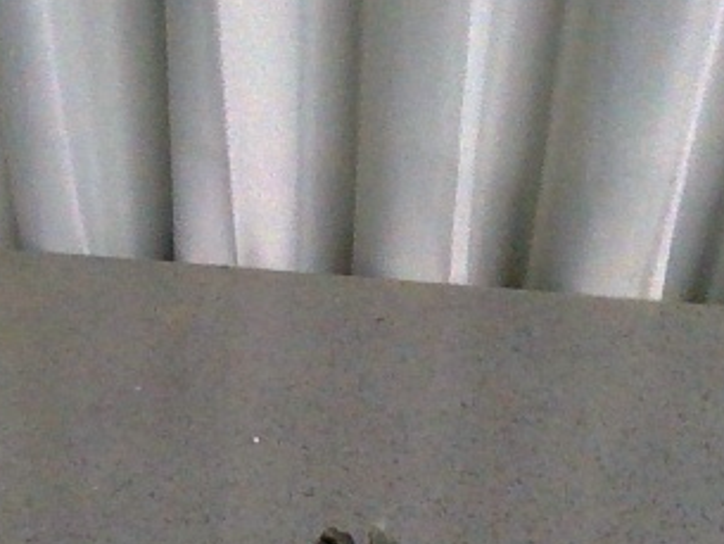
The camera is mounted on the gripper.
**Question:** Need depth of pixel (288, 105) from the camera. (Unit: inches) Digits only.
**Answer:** 24.5

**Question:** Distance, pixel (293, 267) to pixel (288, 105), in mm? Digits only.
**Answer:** 122

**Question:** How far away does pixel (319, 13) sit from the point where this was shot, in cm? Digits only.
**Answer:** 60.9

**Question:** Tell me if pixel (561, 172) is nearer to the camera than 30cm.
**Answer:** no

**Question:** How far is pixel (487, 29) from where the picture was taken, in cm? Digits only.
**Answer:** 60.0

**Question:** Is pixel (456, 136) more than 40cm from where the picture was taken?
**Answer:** yes

